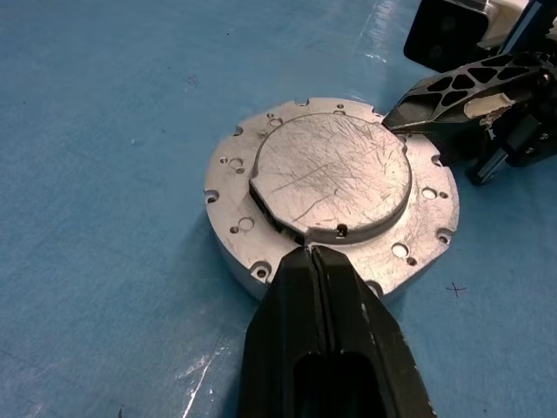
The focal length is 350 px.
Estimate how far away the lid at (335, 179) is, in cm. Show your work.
Physical size ≈ 5.2 cm
Edge pixels: (256, 161), (407, 197)
Size in the image = sqrt((407 - 256)^2 + (197 - 161)^2) = 155 px
Distance = focal length * physical size / size in the image = 350 * 5.2 / 155 = 11.7 cm
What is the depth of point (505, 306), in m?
0.145
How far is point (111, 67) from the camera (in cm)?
20.6
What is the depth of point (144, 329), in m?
0.120
